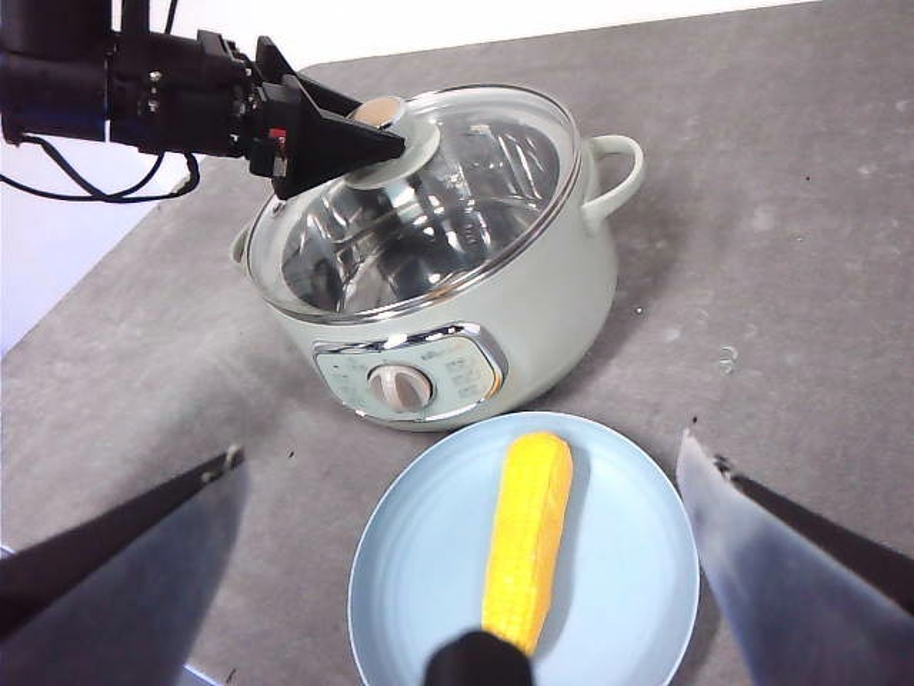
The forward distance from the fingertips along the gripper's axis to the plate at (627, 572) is 17 centimetres.
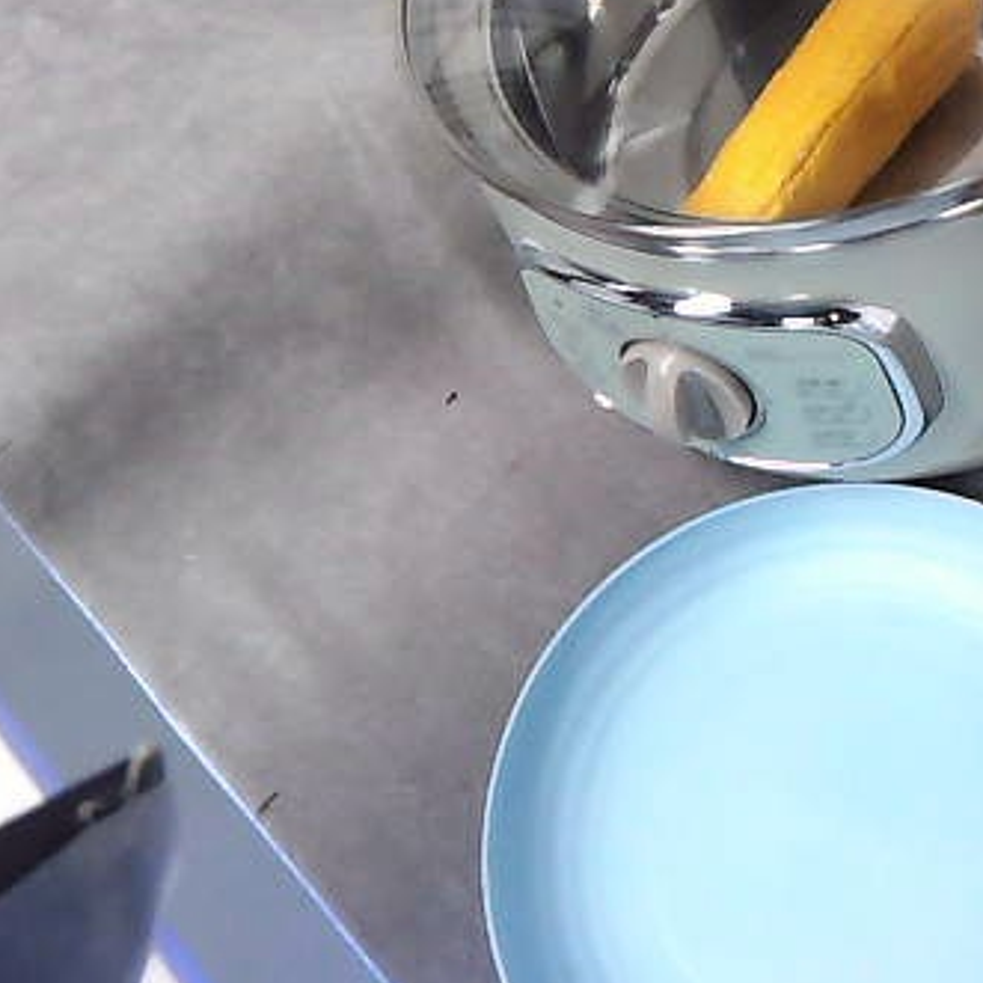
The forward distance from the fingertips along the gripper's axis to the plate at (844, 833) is 20 centimetres.
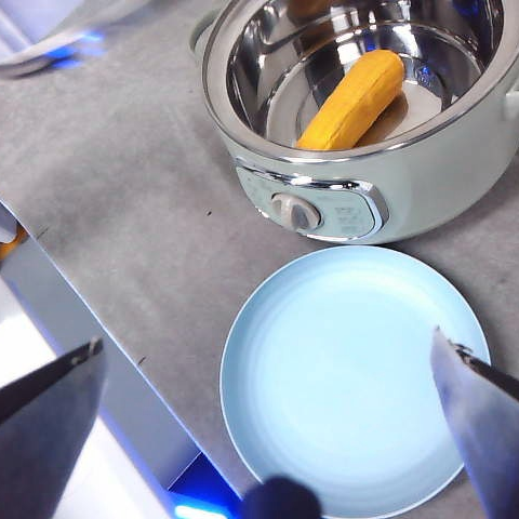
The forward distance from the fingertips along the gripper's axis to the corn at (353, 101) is 29 centimetres.
